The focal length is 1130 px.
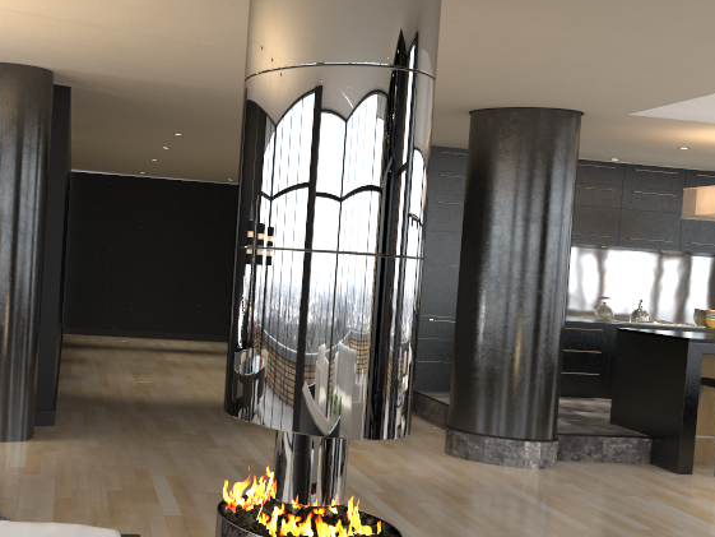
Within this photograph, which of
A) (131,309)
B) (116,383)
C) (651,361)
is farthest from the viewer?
(131,309)

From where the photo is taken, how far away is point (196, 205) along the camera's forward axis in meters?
19.2

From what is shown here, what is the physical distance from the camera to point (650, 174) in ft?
40.0

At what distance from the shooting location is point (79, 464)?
24.3 ft

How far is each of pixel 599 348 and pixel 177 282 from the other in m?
9.04

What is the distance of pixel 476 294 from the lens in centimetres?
883

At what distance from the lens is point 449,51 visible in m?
6.68

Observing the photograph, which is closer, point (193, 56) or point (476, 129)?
point (193, 56)

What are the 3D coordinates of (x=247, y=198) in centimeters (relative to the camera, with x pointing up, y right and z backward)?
(24, -38, -388)

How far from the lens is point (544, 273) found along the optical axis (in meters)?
8.63

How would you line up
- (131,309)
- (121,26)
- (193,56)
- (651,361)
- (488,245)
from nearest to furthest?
(121,26) → (193,56) → (488,245) → (651,361) → (131,309)

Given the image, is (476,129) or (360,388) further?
(476,129)

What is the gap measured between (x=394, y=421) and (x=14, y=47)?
485cm

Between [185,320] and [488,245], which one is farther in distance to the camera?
[185,320]

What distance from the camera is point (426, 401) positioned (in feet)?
36.6

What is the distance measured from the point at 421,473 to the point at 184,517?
2.38m

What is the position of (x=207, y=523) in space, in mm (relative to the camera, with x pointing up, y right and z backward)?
(-1387, -818, -6031)

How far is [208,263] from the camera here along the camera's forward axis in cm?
1925

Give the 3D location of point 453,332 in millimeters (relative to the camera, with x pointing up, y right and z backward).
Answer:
(-663, 983, -11682)

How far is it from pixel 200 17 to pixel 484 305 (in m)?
3.61

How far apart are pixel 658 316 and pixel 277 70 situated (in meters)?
10.0

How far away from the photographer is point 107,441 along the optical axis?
8.38 metres

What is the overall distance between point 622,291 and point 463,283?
4.49 metres
